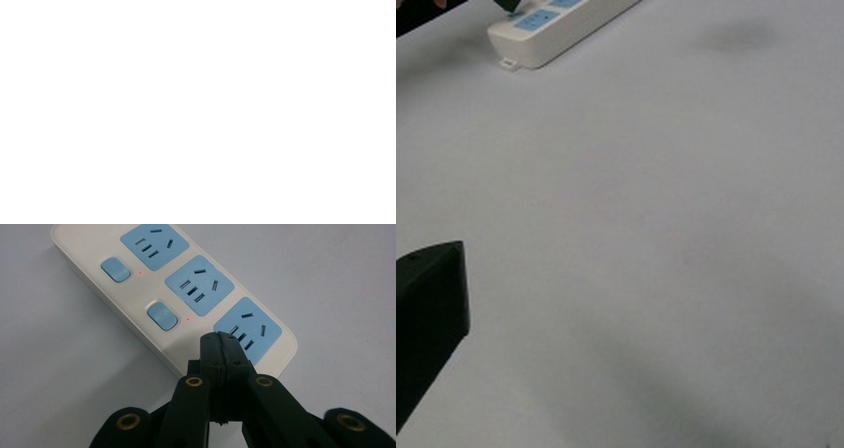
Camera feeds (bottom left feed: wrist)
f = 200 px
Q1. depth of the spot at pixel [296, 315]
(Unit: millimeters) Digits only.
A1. 170

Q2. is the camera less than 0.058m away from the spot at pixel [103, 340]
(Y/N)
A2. N

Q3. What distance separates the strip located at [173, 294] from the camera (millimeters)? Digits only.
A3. 126

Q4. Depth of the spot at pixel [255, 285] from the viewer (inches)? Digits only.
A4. 6.8

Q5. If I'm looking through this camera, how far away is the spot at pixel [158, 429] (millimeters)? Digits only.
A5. 61

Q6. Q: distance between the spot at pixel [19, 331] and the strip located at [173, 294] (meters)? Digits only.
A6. 0.105

